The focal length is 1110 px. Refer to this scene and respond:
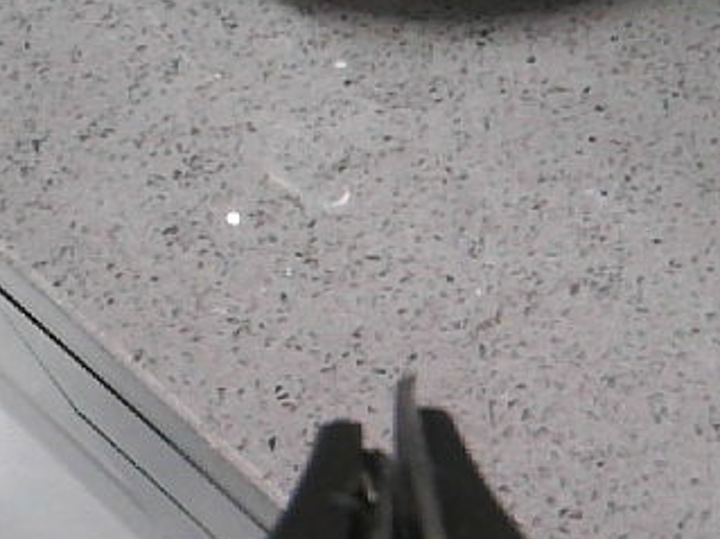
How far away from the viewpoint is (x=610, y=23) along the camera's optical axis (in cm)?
34.8

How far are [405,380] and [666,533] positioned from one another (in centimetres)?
7.2

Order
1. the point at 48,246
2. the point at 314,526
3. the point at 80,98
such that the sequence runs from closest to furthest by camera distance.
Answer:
the point at 314,526 → the point at 48,246 → the point at 80,98

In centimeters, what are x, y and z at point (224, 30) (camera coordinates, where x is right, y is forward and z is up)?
(-4.3, 35.2, 7.7)

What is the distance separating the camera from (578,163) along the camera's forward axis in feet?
1.058

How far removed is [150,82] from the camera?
343mm

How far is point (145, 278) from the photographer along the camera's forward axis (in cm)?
31.0

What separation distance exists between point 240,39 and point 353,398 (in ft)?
0.418

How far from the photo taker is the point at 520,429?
0.934 feet

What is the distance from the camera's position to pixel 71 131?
33.6 centimetres

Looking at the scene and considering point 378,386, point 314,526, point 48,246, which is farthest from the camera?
point 48,246

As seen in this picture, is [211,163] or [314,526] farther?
[211,163]

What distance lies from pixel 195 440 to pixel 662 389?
121mm

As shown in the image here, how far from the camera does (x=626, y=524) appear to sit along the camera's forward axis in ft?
0.895

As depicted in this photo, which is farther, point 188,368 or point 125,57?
point 125,57

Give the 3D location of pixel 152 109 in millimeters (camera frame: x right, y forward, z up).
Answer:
(-64, 338, 49)

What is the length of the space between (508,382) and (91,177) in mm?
136

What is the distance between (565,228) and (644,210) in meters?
0.023

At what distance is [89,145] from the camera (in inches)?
13.09

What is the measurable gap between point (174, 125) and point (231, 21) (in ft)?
0.143

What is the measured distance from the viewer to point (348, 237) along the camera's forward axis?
0.314m

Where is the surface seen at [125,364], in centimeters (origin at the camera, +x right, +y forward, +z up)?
(-6.2, 29.7, -2.5)

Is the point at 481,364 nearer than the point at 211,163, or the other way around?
the point at 481,364
